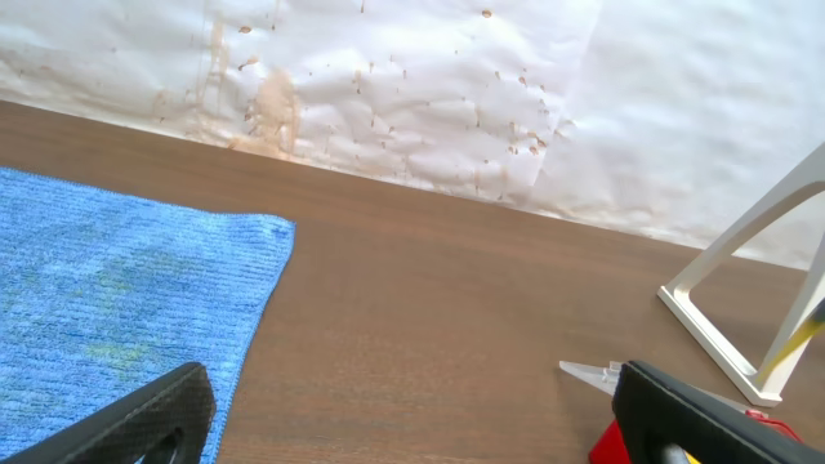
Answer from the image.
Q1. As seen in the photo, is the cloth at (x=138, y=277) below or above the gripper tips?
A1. In the photo, the cloth at (x=138, y=277) is above the gripper tips.

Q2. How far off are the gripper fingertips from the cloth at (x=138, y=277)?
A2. About 309 millimetres from the cloth at (x=138, y=277).

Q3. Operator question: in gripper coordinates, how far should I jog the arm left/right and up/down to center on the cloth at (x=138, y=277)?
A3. It's 220 millimetres left and 102 millimetres down in the gripper's frame.

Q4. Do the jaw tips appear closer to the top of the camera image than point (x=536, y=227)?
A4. No.

